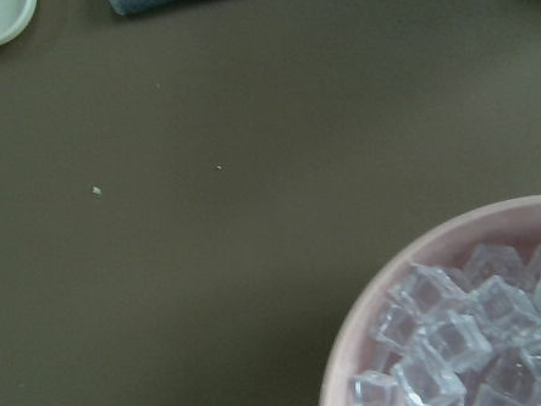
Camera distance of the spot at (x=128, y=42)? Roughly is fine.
38 centimetres
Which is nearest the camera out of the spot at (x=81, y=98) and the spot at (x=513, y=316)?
The spot at (x=513, y=316)
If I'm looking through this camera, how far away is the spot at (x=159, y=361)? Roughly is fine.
35 centimetres
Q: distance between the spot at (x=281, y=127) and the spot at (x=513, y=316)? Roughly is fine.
17 centimetres
